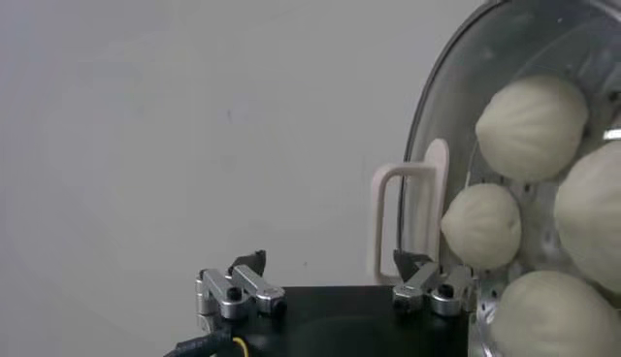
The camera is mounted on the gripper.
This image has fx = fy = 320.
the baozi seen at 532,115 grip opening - 66 millimeters
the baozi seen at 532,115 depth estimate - 216 millimeters
